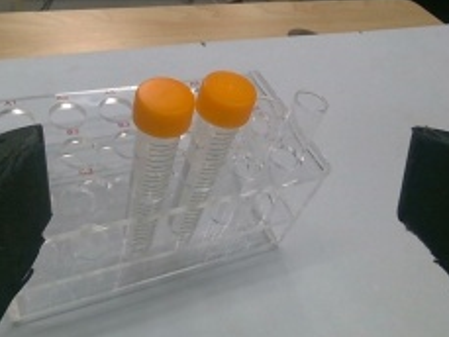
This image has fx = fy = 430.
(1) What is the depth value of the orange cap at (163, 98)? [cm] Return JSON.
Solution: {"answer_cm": 14.4}
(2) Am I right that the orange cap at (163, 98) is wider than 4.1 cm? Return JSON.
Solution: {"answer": false}
